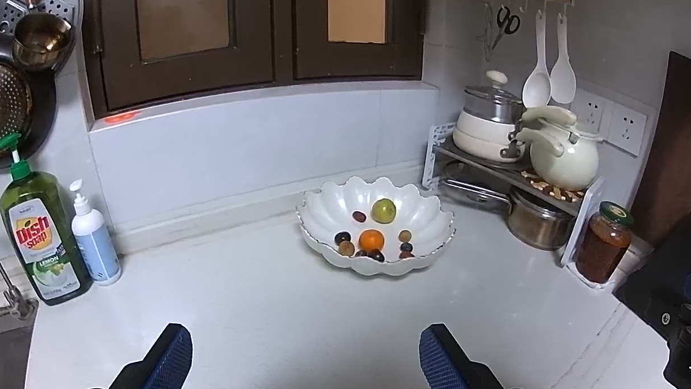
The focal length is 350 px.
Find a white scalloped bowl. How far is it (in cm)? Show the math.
Pixel: (434, 219)
Edge pixels: (299, 225), (453, 228)
Span in the image = sqrt((453 - 299)**2 + (228 - 225)**2) = 154 px
Physical span ~ 27.4 cm
Depth = focal length * physical span / span in the image = 350 * 27.4 / 154 = 62.3 cm
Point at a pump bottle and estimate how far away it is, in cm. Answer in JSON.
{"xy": [95, 236], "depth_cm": 48.6}
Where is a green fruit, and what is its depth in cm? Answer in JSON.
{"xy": [383, 209], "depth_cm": 66.0}
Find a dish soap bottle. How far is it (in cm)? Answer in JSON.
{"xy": [42, 239], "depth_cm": 42.8}
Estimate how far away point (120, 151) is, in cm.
53.3
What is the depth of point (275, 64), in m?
0.643
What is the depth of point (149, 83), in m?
0.556
